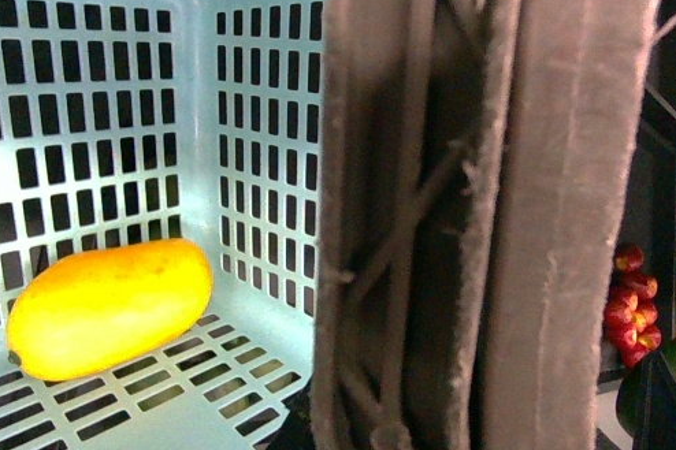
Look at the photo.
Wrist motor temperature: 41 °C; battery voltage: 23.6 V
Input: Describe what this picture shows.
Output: A yellow-orange fruit lies in a light blue slotted basket, with a large grey-brown gripper part close to the camera and a cluster of red fruit-like objects at the right.
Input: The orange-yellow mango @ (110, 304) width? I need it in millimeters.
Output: roughly 62 mm
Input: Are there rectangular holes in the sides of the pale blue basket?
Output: Yes, its sides are covered in rectangular holes.
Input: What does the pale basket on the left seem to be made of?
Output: Plastic
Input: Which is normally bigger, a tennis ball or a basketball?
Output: A basketball
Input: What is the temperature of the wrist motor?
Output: The wrist motor is at 41 °C.
